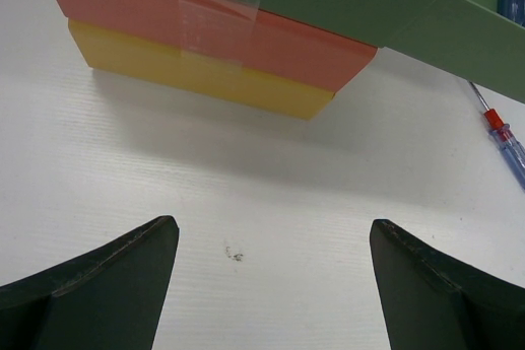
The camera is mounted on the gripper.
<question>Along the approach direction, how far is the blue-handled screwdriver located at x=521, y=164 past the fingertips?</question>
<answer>202 millimetres</answer>
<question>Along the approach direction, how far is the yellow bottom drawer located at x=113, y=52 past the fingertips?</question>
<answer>172 millimetres</answer>
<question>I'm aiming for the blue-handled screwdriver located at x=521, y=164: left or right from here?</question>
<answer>right</answer>
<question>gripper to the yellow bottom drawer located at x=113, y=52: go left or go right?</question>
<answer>left</answer>
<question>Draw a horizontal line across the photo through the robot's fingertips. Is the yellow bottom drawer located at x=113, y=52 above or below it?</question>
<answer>above</answer>
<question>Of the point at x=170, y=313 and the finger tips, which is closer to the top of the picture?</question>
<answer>the finger tips</answer>
